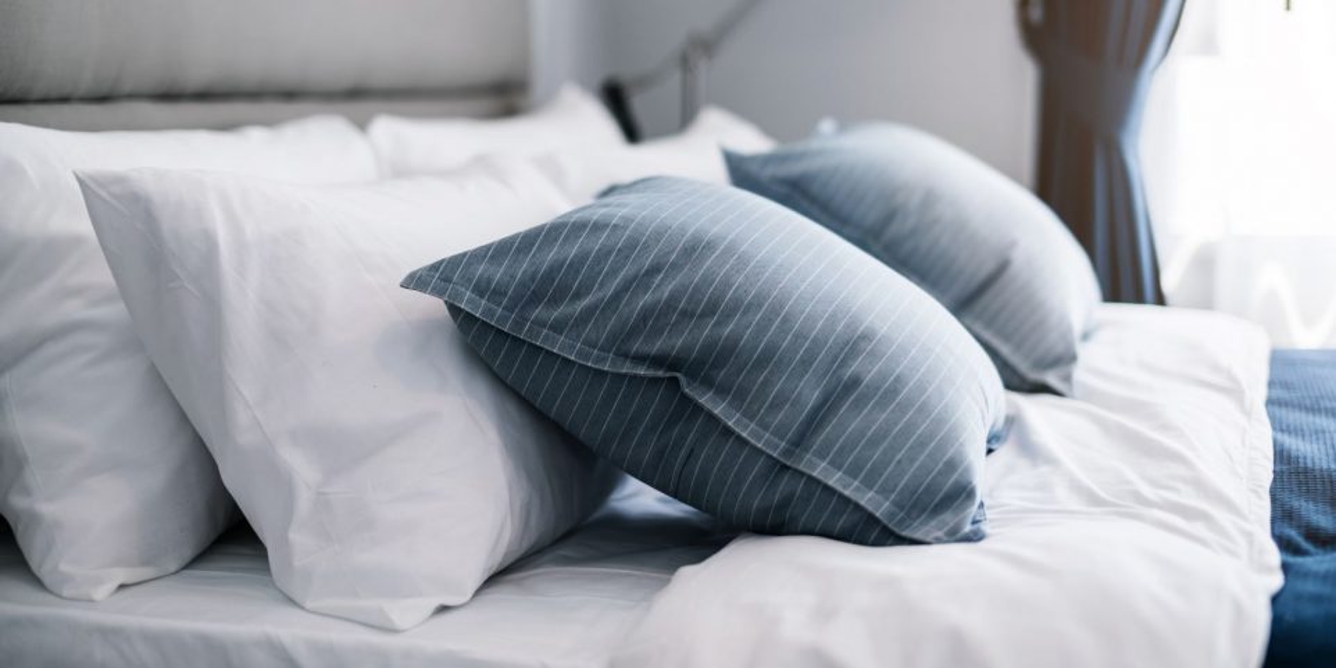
The estimated distance from the blue striped pillow at column 736, row 361 to the large white pillow at column 347, row 377 is 0.3 m.
